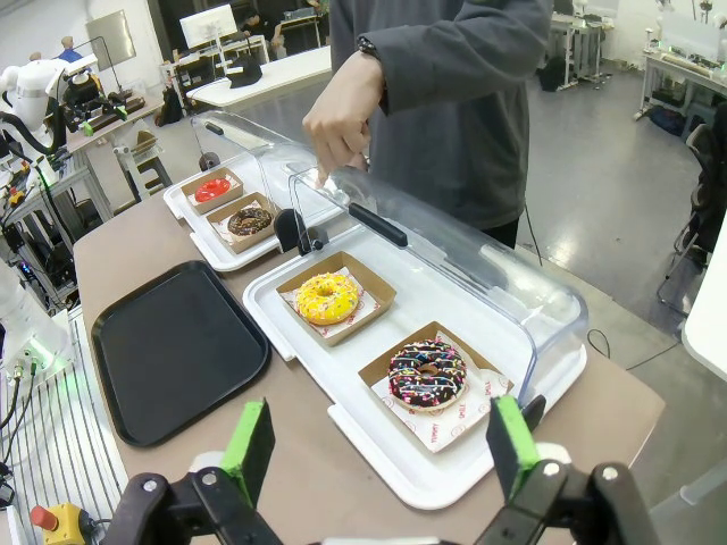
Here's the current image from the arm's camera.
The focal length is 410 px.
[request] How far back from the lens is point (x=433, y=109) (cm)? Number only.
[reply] 63.6
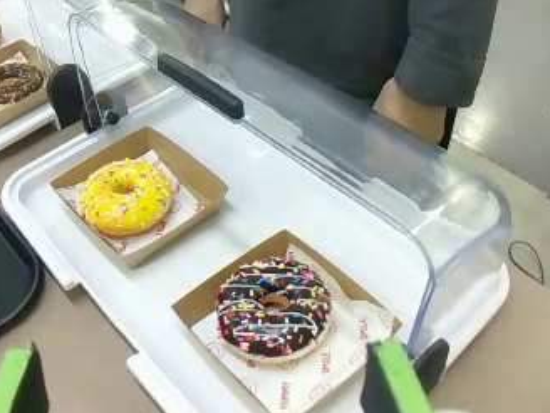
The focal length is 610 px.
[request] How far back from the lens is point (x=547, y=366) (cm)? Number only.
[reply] 47.3
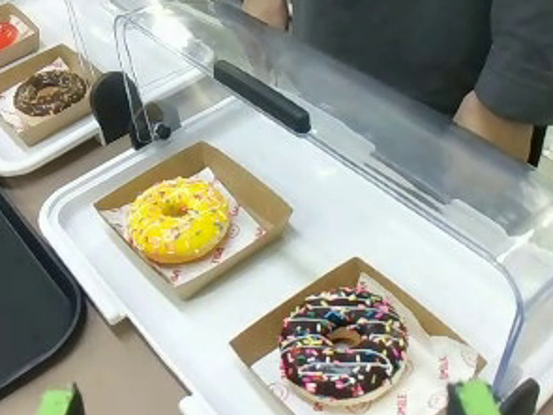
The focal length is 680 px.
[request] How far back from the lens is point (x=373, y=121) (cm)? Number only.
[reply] 42.3
